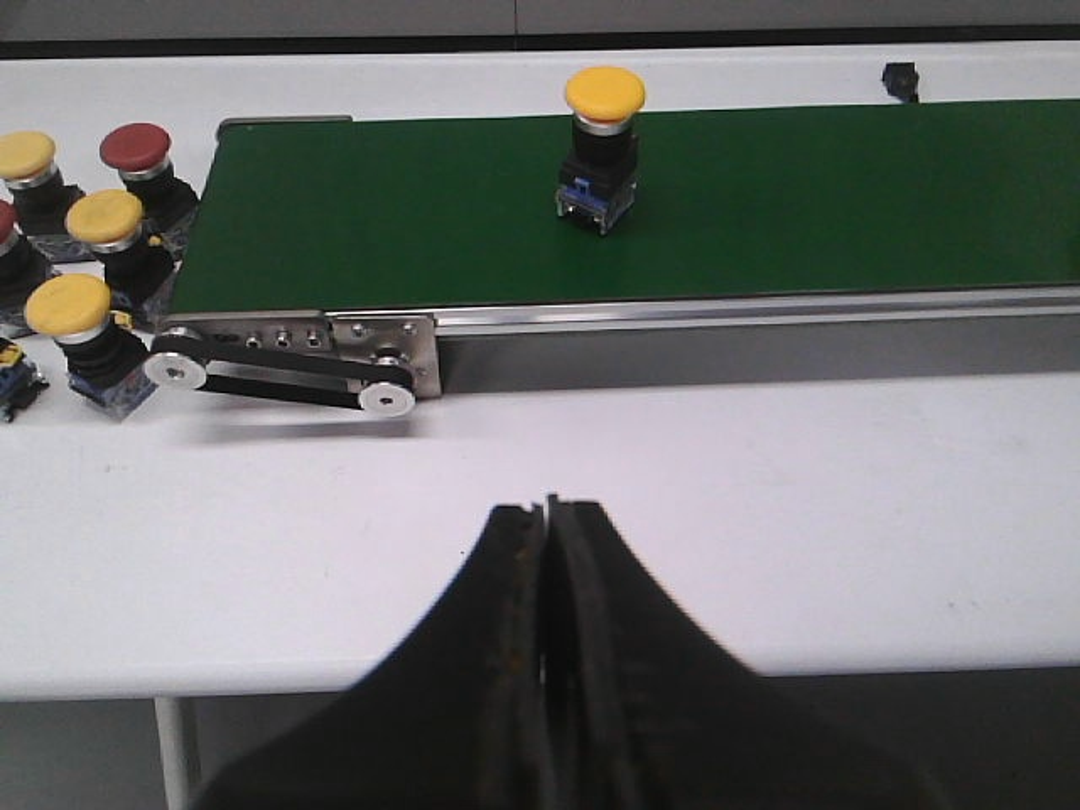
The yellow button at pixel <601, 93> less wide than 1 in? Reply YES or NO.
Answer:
NO
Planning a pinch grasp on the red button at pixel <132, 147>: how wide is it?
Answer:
About 1.5 in
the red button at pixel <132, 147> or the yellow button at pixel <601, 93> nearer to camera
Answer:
The yellow button
